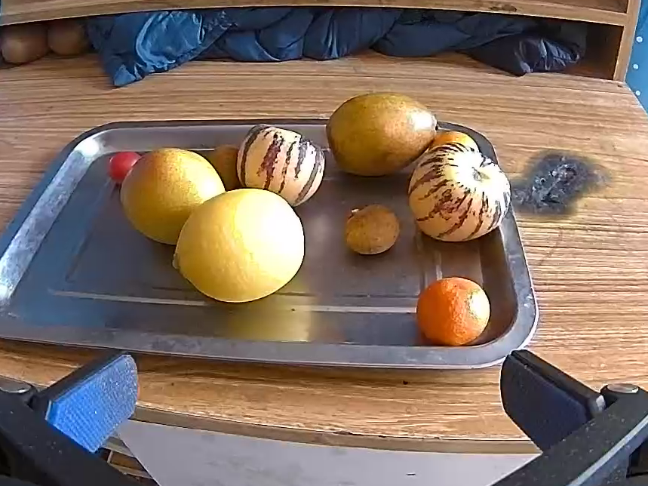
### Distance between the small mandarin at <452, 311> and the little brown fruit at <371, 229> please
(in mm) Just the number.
72

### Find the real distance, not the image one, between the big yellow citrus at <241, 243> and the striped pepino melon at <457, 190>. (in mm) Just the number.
111

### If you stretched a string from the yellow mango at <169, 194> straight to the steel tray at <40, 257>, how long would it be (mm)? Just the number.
103

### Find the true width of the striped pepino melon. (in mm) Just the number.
55

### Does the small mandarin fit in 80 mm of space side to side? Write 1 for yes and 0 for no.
1

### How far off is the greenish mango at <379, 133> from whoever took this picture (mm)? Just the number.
332

